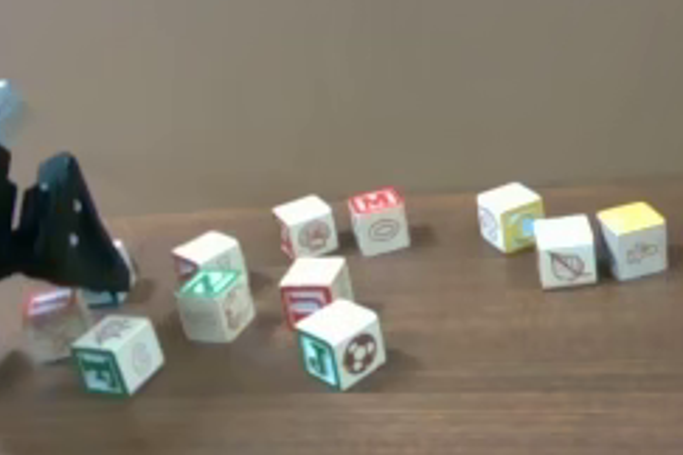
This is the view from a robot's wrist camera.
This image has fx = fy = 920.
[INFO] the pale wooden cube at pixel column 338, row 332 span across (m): 0.043
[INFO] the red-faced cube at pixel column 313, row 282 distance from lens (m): 0.489
